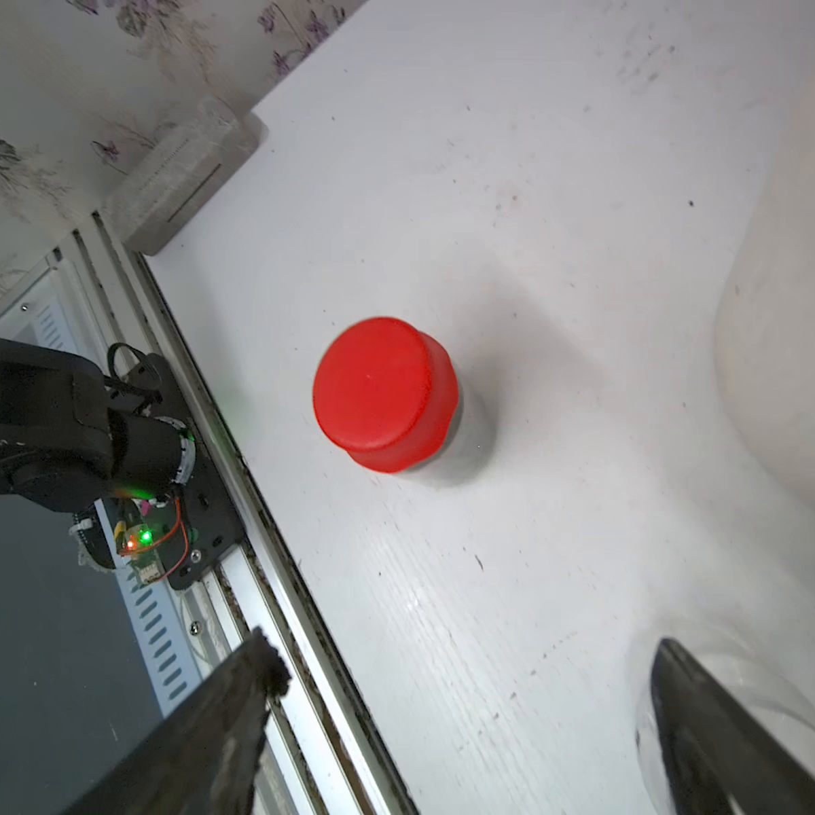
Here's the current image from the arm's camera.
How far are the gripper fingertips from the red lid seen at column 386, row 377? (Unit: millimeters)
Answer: 142 millimeters.
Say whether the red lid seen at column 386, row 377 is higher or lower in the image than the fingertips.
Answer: Higher.
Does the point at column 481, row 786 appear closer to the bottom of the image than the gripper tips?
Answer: Yes.
